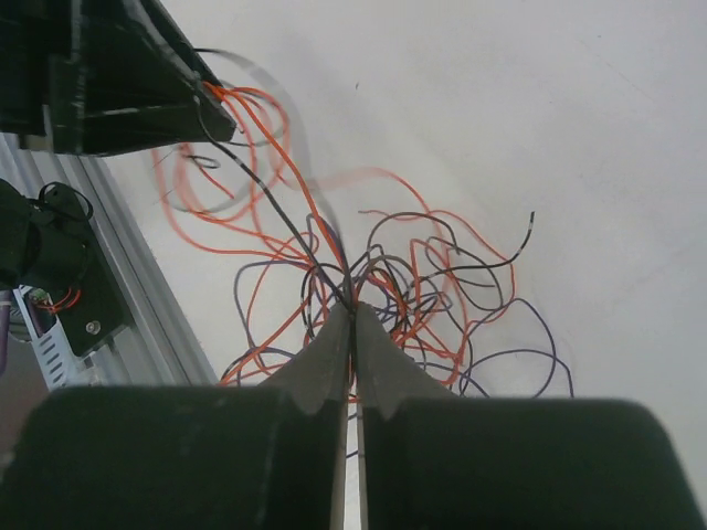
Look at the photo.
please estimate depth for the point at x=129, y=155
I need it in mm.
Around 482 millimetres.
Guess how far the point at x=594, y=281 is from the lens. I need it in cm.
Somewhere near 33.1 centimetres.
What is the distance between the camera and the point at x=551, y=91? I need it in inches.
Maybe 14.7 inches.
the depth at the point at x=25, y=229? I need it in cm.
37.1 centimetres or so.
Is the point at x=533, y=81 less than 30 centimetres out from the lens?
No.
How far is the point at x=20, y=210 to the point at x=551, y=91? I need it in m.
The distance is about 0.474 metres.
